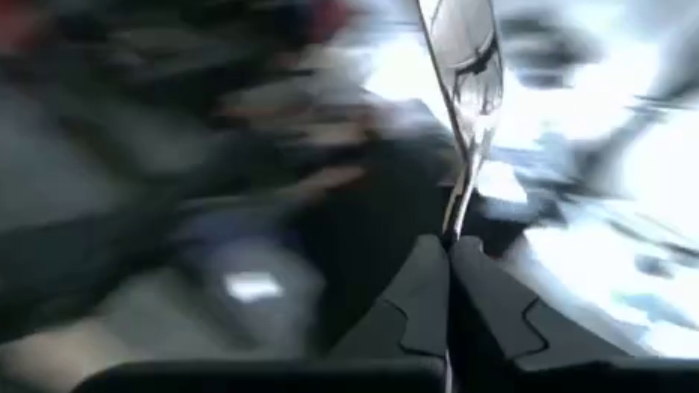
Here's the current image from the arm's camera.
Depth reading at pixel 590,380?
Pixel 590,380 has a depth from the camera of 1.6 inches.
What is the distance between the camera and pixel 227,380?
Seen from the camera, pixel 227,380 lies at a depth of 1.5 inches.
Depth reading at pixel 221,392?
The range from the camera to pixel 221,392 is 1.5 inches.
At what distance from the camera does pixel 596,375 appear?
As far as I can tell, pixel 596,375 is 1.5 inches from the camera.
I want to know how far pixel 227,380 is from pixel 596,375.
Pixel 596,375 lies at a distance from pixel 227,380 of about 1.2 inches.
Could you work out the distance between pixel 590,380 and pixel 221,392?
A string stretched from pixel 590,380 to pixel 221,392 would measure 1.2 inches.
